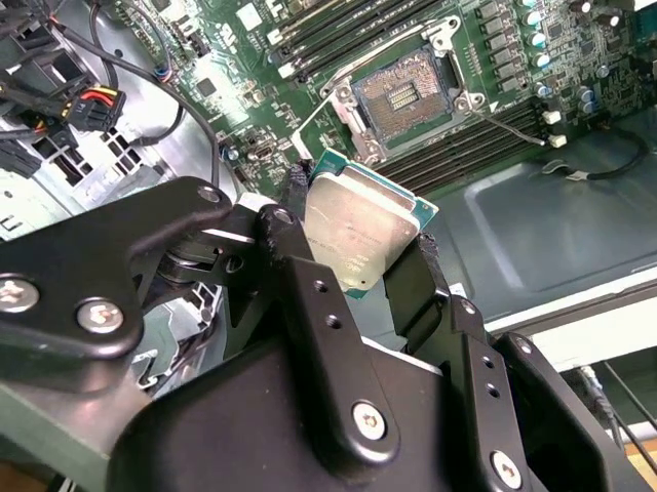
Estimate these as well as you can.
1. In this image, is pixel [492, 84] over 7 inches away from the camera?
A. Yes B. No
A
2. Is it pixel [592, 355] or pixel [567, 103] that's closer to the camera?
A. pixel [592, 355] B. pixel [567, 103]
A
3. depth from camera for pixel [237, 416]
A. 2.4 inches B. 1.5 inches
A
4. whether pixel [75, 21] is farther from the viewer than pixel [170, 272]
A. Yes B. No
A
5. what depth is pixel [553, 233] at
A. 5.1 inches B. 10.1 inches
B
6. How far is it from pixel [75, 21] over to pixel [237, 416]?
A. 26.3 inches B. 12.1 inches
B
